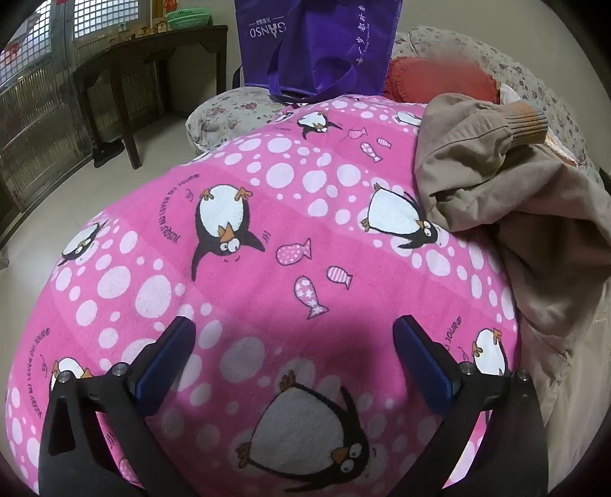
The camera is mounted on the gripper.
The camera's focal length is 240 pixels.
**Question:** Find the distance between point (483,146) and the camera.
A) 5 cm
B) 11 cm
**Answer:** B

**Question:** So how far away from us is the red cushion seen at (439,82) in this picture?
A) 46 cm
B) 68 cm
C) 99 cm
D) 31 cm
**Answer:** A

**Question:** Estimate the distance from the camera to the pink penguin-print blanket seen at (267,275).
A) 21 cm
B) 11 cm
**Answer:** B

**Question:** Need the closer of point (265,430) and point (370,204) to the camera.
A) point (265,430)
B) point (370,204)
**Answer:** A

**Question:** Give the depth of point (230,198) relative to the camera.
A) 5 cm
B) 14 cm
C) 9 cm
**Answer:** B

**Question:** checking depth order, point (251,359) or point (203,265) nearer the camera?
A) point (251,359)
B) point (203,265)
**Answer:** A

